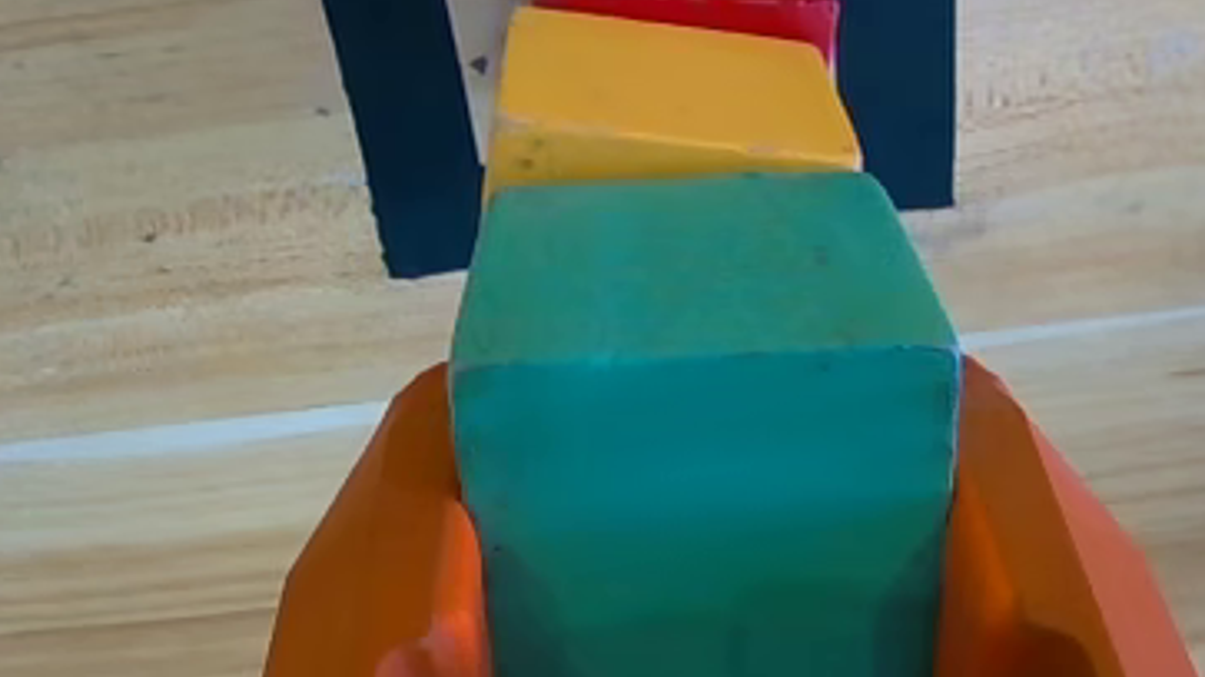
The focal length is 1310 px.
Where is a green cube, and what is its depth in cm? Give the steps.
Position in the image: (698, 423)
Edges: (462, 466), (953, 442)
Size in pixels = sqrt((953 - 462)^2 + (466 - 442)^2) = 492 px
Actual size: about 4.1 cm
Depth = focal length * actual size / size in pixels = 1310 * 4.1 / 492 = 10.9 cm
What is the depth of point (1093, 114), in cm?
22.2
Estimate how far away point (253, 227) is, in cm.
23.3
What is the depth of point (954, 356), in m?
0.107
